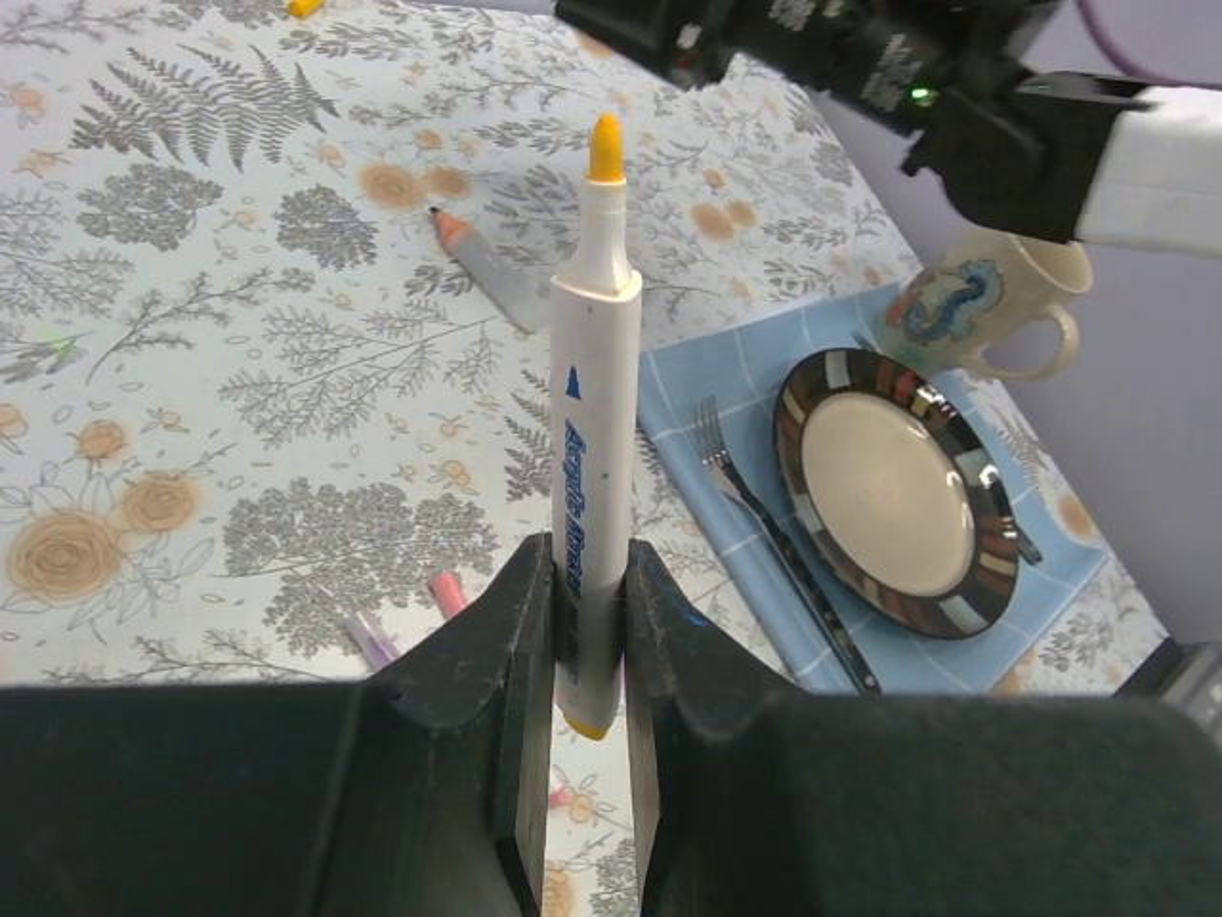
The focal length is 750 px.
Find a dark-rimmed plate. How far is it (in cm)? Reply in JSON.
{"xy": [888, 486], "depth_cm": 54.3}
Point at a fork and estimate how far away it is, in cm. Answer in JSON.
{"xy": [774, 524], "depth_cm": 48.0}
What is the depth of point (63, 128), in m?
0.40
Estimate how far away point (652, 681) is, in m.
0.08
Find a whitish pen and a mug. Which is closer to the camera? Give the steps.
Whitish pen: pixel (592, 438), depth ≈ 10.7 cm
Mug: pixel (974, 306), depth ≈ 56.1 cm
Comparison: 10.7 < 56.1
Closer: whitish pen
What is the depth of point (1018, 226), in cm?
33.4
